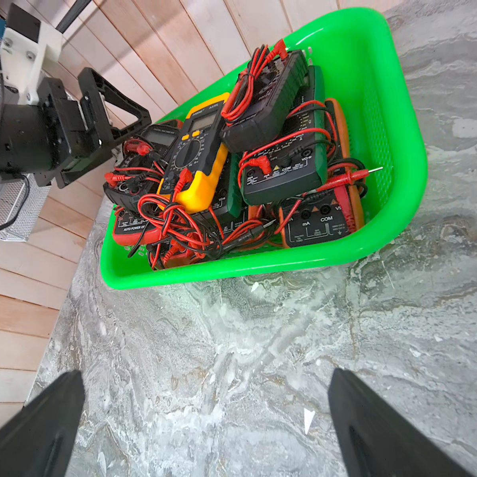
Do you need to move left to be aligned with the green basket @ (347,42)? No
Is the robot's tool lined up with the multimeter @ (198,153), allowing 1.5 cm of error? No
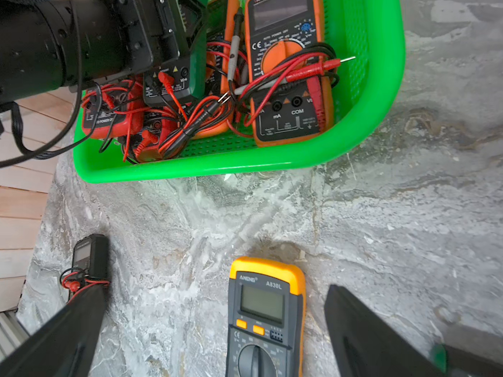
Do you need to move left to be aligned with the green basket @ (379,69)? No
